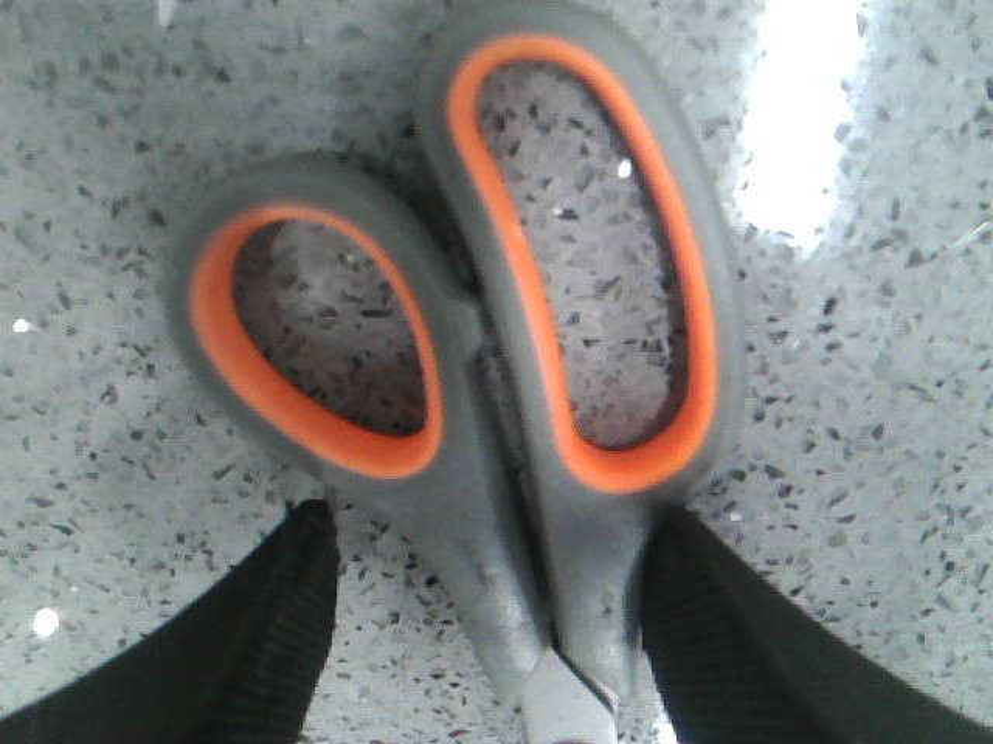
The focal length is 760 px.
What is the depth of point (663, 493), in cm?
11.0
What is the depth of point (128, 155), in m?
0.110
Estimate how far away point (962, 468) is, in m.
0.114
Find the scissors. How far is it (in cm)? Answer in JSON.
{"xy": [556, 644], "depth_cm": 12.1}
